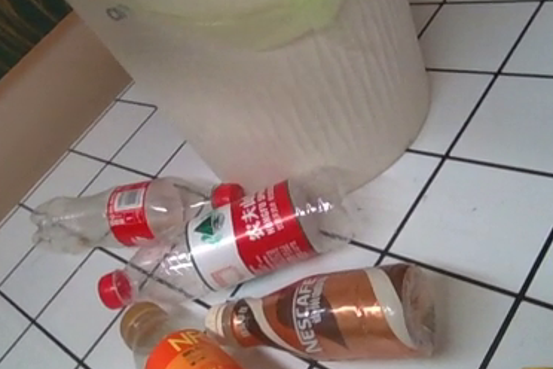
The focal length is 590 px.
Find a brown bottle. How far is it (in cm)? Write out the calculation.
Position in the image: (373, 313)
Endpoints: (316, 276), (323, 359)
Apparent size = sqrt((323 - 316)^2 + (359 - 276)^2) = 83 px
Physical size ≈ 5.3 cm
Distance from the camera = focal length * physical size / apparent size = 590 * 5.3 / 83 = 37.7 cm
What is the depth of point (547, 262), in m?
0.375
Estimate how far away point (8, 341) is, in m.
0.598
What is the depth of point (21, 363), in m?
0.566
